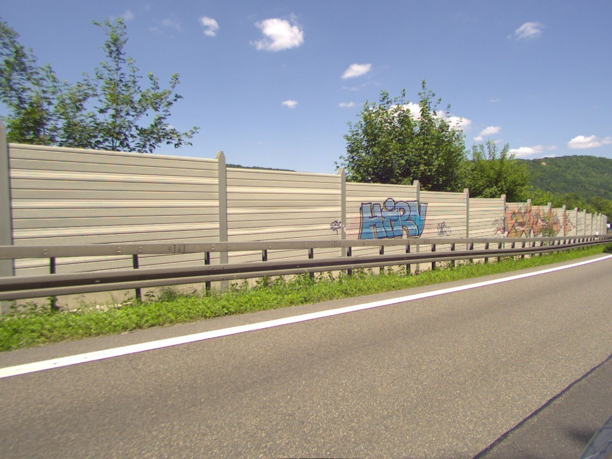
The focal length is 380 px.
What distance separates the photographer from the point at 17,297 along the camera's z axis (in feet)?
18.0

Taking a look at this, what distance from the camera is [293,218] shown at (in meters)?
10.4

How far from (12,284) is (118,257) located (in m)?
2.31

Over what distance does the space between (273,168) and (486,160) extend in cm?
1694

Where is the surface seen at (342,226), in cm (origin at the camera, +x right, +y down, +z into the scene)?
(114, -10, 1156)

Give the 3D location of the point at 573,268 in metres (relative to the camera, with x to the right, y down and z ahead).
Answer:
(10.50, 1.47, 14.54)

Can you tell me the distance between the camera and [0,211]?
660cm

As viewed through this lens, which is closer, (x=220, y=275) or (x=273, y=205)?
(x=220, y=275)

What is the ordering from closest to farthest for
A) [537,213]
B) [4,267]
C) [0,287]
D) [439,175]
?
[0,287] → [4,267] → [439,175] → [537,213]

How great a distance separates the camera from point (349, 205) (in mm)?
11739

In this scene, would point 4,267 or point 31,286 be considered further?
point 4,267

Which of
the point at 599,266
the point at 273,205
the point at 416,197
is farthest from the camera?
the point at 599,266

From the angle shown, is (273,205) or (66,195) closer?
(66,195)

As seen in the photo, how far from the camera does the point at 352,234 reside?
39.0 ft

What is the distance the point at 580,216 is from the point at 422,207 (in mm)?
23861

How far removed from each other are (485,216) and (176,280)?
15532mm

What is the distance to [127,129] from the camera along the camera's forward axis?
10075 millimetres

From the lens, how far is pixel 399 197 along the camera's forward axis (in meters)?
13.3

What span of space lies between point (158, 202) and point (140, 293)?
1864 mm

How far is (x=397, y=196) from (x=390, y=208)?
54 cm

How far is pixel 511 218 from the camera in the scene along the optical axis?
64.9 feet

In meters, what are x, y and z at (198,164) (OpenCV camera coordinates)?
(-2.43, -1.42, 8.70)

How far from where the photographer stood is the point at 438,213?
15.1 metres
